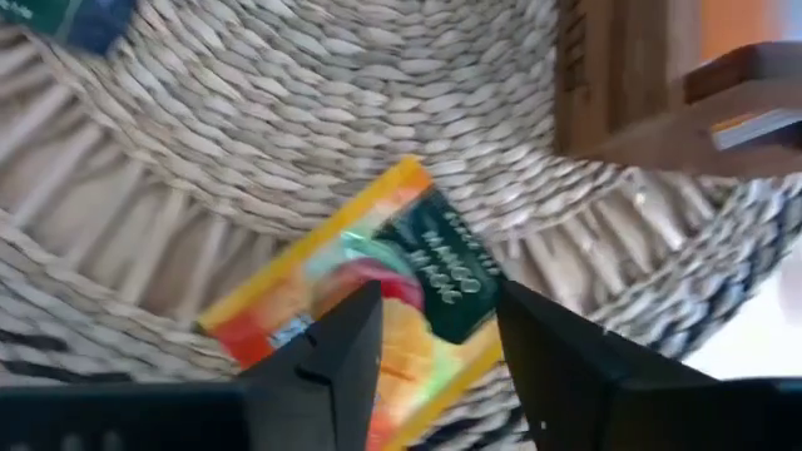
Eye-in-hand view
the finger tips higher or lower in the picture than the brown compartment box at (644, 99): lower
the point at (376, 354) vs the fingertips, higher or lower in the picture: lower
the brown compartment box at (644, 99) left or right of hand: right
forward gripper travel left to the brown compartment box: 0.5 cm
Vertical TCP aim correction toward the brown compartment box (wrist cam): up
